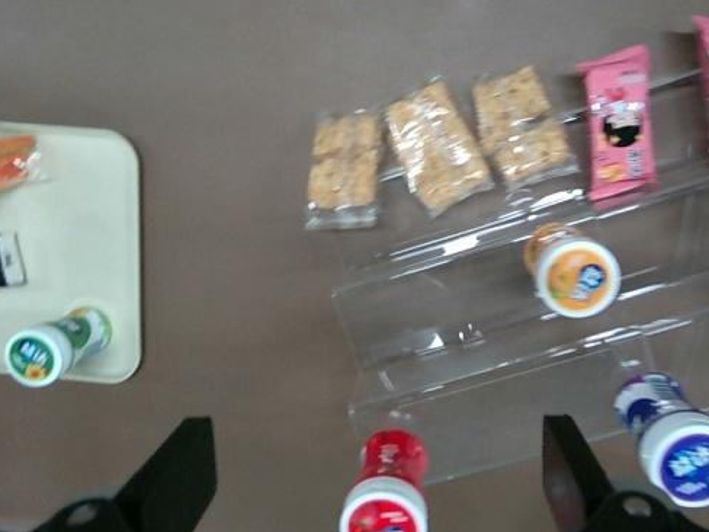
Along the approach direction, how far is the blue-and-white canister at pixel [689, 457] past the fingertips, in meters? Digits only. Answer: 0.169
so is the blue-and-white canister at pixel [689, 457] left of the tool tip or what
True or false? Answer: false
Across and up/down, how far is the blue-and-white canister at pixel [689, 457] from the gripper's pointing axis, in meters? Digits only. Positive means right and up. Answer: 0.172, -0.107
